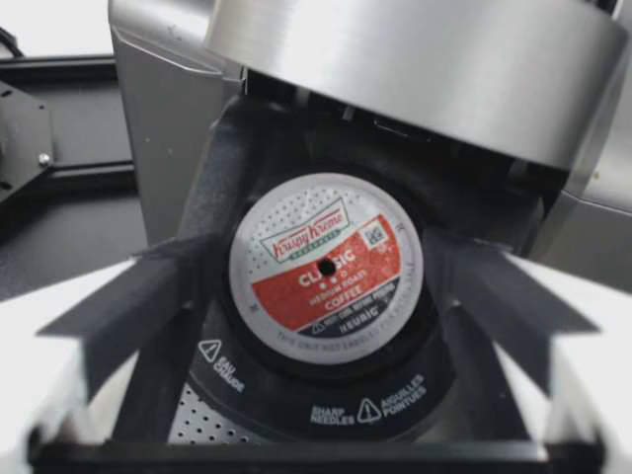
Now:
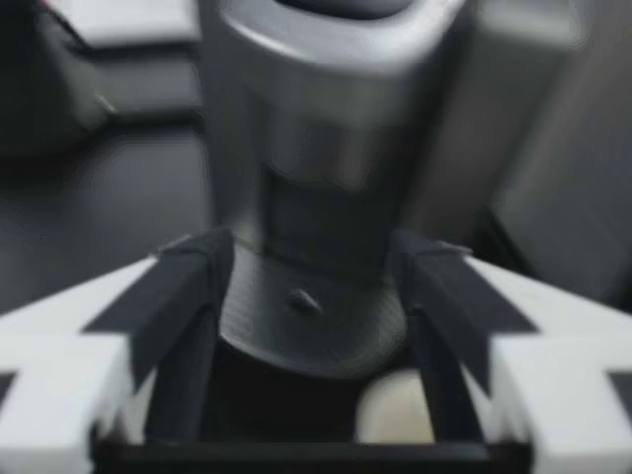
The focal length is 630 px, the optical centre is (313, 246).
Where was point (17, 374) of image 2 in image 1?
out of view
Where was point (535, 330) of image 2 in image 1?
on the gripper
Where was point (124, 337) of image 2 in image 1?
on the gripper
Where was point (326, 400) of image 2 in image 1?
out of view
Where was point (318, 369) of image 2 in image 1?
out of view
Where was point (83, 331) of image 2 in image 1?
on the gripper
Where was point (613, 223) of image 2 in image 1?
out of view
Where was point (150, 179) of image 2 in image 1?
hidden
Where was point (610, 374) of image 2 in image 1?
out of view
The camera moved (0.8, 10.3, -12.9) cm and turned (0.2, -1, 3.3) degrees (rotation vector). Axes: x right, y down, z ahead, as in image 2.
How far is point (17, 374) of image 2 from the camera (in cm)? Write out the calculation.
Same point in image 1: out of view, so can't triangulate
Depth ≈ 6.3 cm
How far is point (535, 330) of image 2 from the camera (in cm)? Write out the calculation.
Same point in image 1: it moves with the camera, so can't triangulate
Depth ≈ 7.0 cm
